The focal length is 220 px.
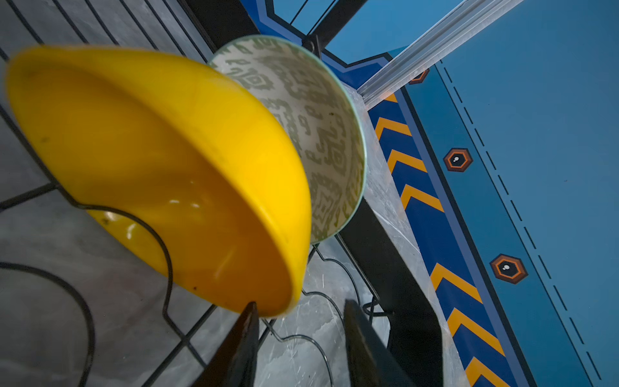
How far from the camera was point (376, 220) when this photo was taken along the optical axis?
0.639ft

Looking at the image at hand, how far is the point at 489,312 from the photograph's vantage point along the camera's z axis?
400 mm

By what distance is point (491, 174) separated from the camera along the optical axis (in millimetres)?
394

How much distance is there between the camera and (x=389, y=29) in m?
0.400

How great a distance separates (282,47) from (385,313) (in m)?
0.250

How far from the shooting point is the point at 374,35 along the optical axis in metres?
0.402

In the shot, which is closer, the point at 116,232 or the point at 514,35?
the point at 116,232

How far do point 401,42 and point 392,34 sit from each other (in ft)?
0.125

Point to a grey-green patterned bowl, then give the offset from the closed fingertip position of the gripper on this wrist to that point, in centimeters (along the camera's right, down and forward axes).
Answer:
[318,134], offset (0.9, -8.1, 3.2)

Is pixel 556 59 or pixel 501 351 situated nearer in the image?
pixel 556 59

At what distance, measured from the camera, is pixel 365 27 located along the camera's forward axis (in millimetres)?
380

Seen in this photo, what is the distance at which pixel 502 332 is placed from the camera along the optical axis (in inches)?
15.28

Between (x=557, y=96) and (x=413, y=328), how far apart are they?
1.343ft

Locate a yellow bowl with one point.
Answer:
[167, 167]

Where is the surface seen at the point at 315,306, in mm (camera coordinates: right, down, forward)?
(11, 101, 200)

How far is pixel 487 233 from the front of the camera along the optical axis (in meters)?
0.399

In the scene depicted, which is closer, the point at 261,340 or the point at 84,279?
the point at 84,279

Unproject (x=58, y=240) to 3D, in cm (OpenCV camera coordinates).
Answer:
(-12.0, 2.4, 10.6)

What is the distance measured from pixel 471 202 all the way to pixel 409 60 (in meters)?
0.297
